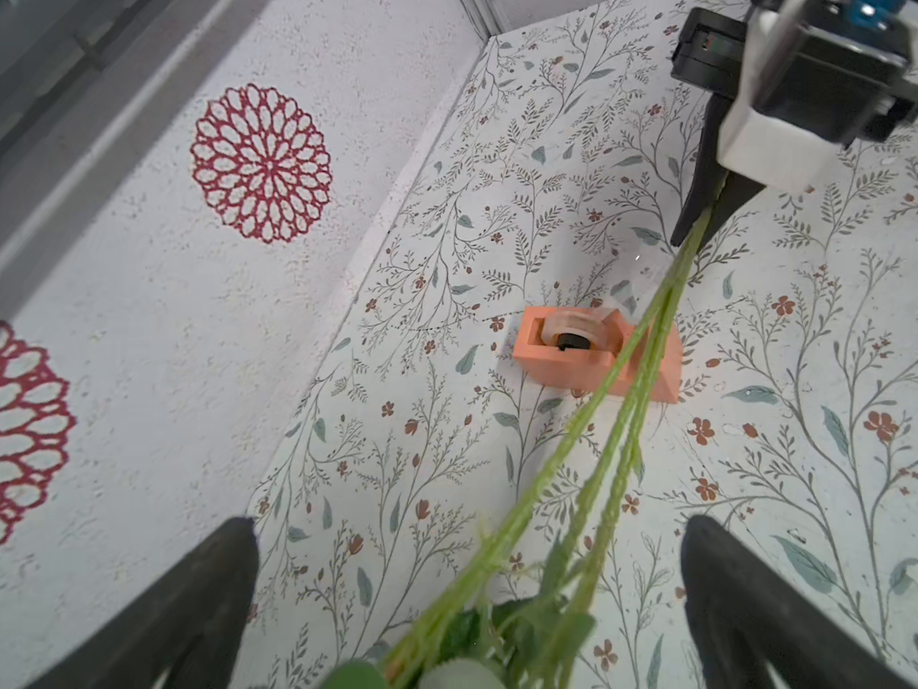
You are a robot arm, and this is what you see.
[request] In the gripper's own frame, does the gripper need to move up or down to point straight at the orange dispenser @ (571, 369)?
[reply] down
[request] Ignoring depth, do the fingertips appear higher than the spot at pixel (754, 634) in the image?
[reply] yes
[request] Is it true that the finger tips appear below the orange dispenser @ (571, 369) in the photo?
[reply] yes
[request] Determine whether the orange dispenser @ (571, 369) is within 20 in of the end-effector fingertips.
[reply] yes
